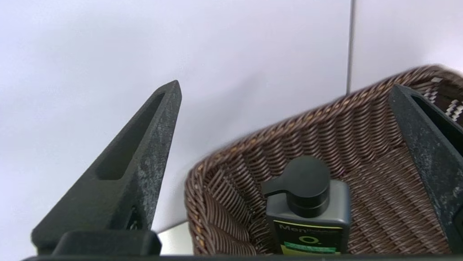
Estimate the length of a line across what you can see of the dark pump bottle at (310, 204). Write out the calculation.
Actual size ~ 6.2 cm
Endpoints: (266, 205), (349, 204)
Apparent size = sqrt((349 - 266)**2 + (205 - 204)**2) = 83 px
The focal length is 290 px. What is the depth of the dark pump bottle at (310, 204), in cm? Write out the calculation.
Depth = focal length * actual size / apparent size = 290 * 6.2 / 83 = 21.7 cm
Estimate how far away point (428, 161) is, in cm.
9.5
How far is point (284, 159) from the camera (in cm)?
30.4
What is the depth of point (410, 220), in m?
0.296
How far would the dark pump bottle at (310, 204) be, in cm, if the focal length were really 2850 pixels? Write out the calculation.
Depth = focal length * actual size / apparent size = 2850 * 6.2 / 83 = 212.9 cm
